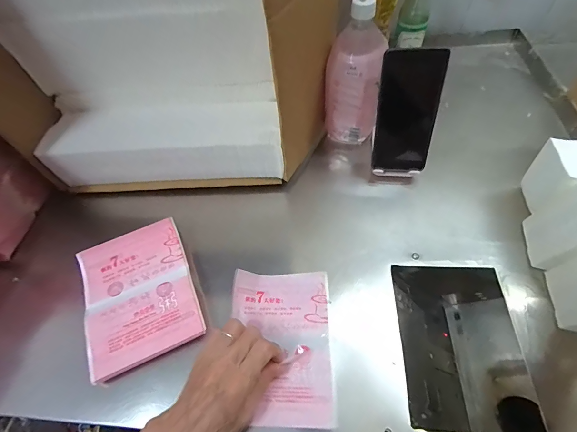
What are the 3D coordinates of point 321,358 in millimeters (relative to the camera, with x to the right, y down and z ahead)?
(36, 156, 331)

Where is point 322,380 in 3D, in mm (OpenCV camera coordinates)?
(36, 175, 320)

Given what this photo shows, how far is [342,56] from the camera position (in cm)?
40.6

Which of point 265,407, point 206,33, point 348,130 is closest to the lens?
point 265,407

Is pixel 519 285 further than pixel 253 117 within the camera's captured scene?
No

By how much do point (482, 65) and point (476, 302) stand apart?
45.8 cm

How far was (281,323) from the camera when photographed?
0.36 metres

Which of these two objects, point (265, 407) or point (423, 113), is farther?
point (423, 113)

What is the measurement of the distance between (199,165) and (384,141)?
0.897 ft

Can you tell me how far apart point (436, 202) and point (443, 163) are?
0.231 ft

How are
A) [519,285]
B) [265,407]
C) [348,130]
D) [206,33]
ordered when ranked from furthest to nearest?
[348,130] > [206,33] > [519,285] > [265,407]

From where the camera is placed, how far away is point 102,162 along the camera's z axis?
1.474 ft

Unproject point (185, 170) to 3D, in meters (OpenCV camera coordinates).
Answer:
(-0.159, -0.071, 0.469)

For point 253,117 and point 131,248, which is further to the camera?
point 253,117

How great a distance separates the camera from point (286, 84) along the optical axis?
34.8 centimetres

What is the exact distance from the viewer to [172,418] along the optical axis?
0.28 meters

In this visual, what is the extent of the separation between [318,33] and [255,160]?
0.18m

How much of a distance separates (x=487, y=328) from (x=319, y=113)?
415 mm

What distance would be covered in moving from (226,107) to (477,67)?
1.649ft

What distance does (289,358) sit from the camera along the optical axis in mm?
327

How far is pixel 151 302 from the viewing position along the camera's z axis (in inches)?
13.92

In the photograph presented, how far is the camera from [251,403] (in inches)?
11.40

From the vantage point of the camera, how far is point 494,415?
1.329 ft
